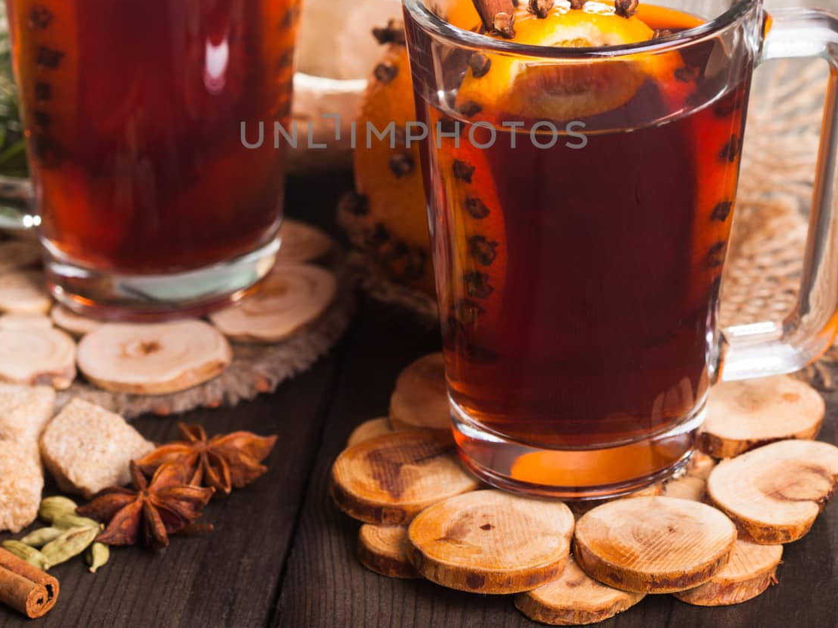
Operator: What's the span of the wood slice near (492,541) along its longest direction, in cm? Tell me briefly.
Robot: Looks like 3.5 cm.
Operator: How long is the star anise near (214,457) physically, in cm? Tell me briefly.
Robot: Around 2.9 cm, longest side.
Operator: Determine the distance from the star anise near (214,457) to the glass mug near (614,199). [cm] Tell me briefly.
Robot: That's roughly 11.8 cm.
